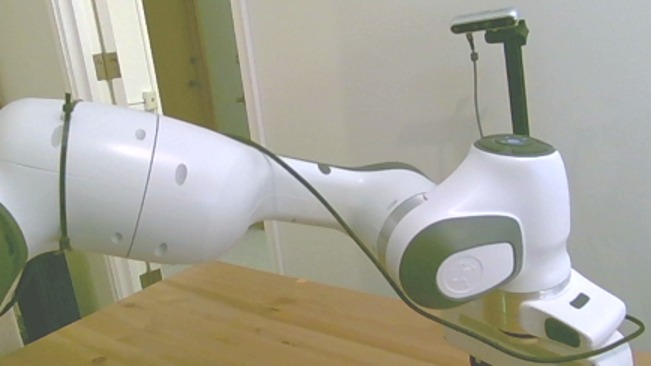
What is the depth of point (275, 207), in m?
0.531
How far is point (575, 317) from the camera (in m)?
0.506
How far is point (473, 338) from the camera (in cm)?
62.5
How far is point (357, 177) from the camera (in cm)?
56.9
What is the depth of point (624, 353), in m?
0.511
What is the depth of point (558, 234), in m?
0.501
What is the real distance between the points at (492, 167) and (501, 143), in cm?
2.6
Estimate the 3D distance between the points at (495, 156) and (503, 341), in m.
0.213
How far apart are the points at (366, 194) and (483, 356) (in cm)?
22.6
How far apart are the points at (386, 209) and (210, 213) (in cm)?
19.0
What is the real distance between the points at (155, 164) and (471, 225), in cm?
25.1
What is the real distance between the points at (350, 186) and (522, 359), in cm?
24.2
